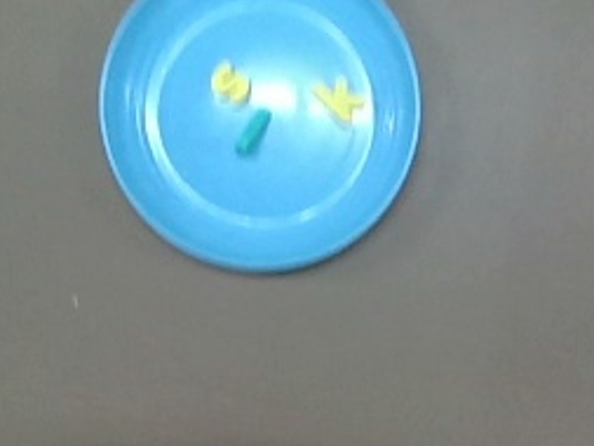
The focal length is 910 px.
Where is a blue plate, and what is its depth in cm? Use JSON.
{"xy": [259, 83], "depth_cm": 57.4}
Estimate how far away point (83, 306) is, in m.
0.597
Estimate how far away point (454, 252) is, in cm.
59.1
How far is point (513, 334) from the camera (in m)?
0.596
